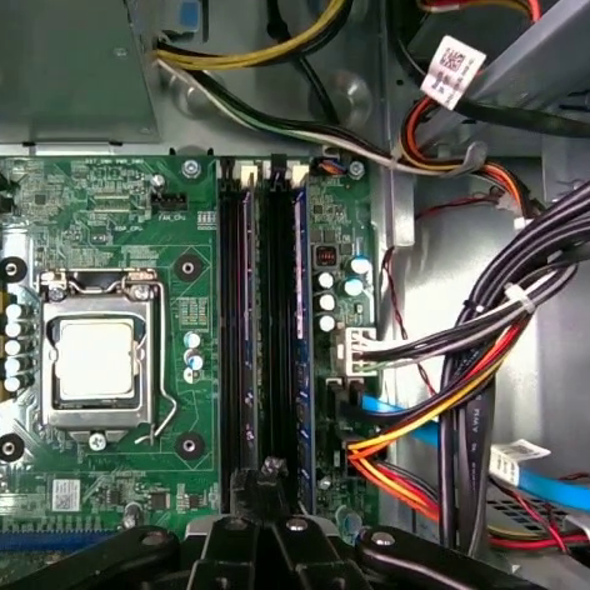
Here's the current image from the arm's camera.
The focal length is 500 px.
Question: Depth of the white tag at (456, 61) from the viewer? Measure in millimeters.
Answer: Its depth is about 145 mm.

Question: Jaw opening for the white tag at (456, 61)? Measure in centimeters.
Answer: Approximately 1.4 cm.

